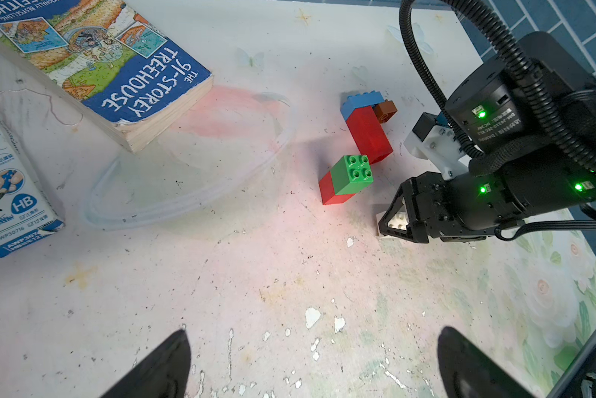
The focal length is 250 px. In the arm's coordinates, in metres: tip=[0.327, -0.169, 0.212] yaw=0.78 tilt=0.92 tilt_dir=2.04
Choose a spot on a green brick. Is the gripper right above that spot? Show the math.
Green brick: at (350, 171)
Going straight down, the gripper lands at: (245, 311)
Gap right in the image ≈ 0.092 m
Gap up in the image ≈ 0.133 m
Image right, in the arm's axes = (cos(yaw), sin(yaw)) = (cos(0.78), sin(0.78)) = (0.711, 0.703)
Image up, in the arm's axes = (-sin(yaw), cos(yaw)) = (-0.703, 0.711)
Move = gap right · image right + gap up · image up = 0.092 · (0.711, 0.703) + 0.133 · (-0.703, 0.711) = (-0.028, 0.159) m
Target = tip + move = (0.327, -0.169) + (-0.028, 0.159) = (0.299, -0.010) m
Distance to move = √((-0.028)² + 0.159²) = 0.161 m
Lined up (within 0.02 m)? 0.161 ≥ 0.02, so no
